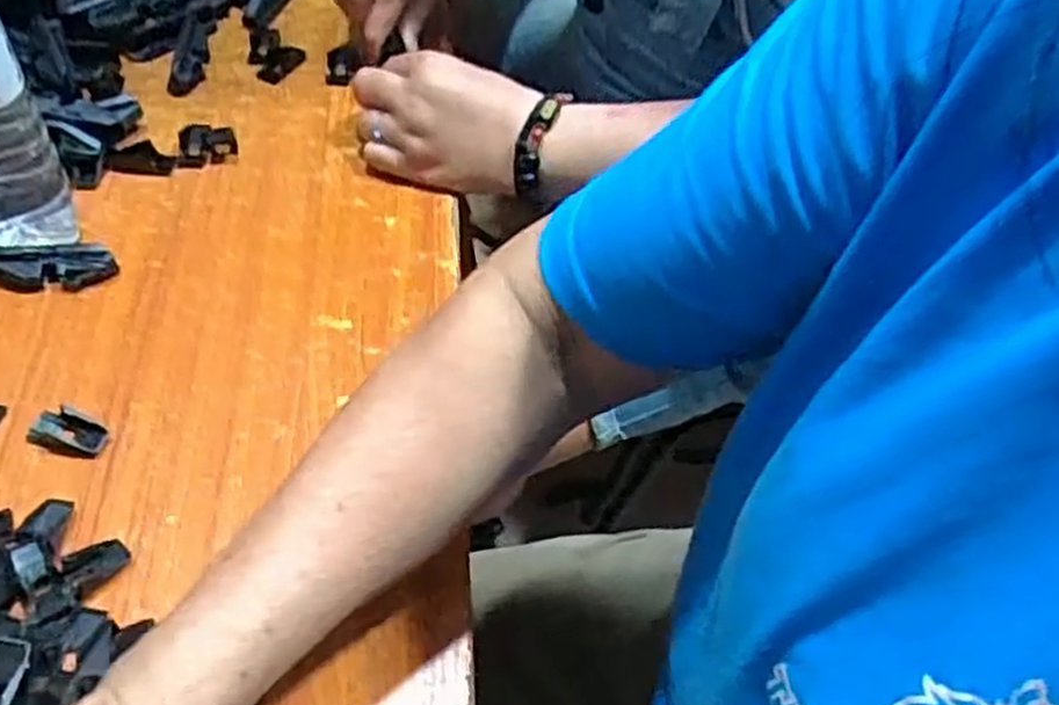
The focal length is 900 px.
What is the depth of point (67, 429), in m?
0.45
